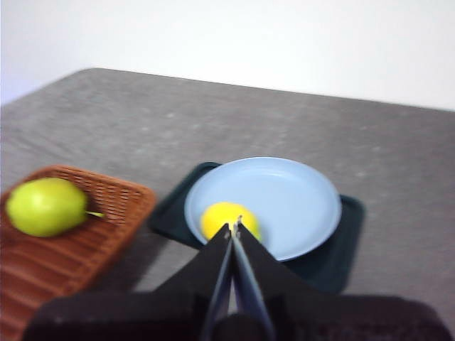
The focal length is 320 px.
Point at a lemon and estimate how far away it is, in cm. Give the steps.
Location: (220, 213)
Edges: (200, 220), (257, 221)
Span in the image = √((257 − 200)² + (221 − 220)²) = 57 px
Real span ≈ 7.2 cm
Depth = focal length × real span ÷ span in the image = 320 × 7.2 ÷ 57 = 40.4 cm
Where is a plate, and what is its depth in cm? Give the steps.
Location: (294, 202)
Edges: (190, 189), (337, 222)
Span in the image = √((337 − 190)² + (222 − 189)²) = 151 px
Real span ≈ 20.3 cm
Depth = focal length × real span ÷ span in the image = 320 × 20.3 ÷ 151 = 43.0 cm
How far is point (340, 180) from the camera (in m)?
0.502
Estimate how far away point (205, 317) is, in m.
0.073
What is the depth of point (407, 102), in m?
0.686
